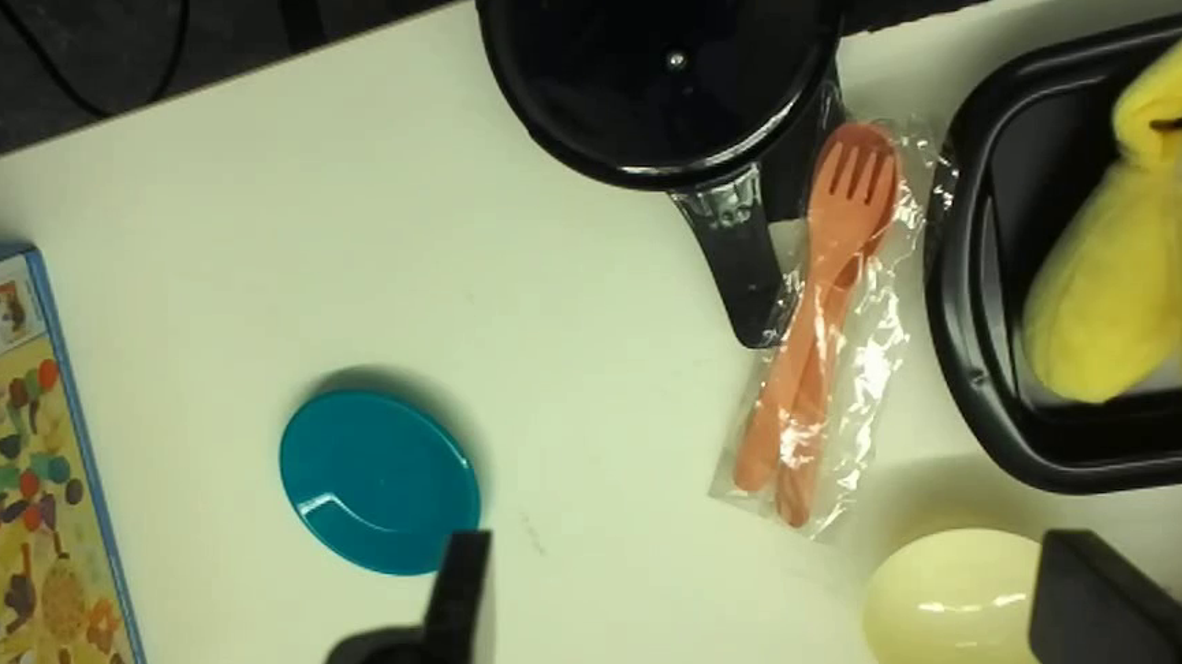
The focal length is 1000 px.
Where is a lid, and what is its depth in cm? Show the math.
Location: (662, 41)
Endpoints: (492, 66), (827, 66)
Size in the image = 827 - 492 = 335 px
Physical size ≈ 11.3 cm
Depth = focal length * physical size / size in the image = 1000 * 11.3 / 335 = 33.7 cm
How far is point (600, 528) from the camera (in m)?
0.449
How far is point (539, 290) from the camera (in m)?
0.409
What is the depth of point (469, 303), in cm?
42.1
